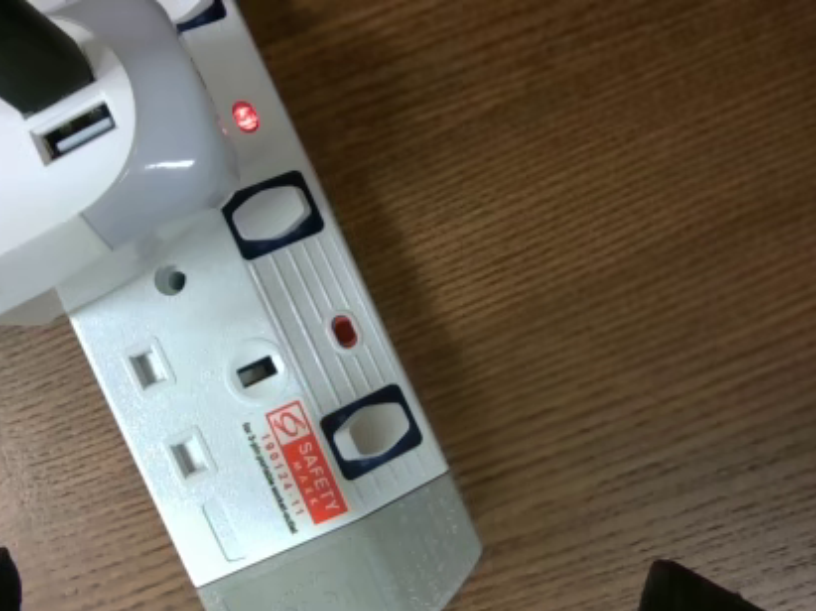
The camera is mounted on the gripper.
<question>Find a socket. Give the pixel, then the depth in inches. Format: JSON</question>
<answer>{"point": [276, 397], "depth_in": 5.8}</answer>
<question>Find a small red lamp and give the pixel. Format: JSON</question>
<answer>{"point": [241, 116]}</answer>
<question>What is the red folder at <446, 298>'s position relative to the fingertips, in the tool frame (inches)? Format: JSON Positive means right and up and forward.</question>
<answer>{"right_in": null, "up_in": null, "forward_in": null}</answer>
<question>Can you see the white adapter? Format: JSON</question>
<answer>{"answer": true}</answer>
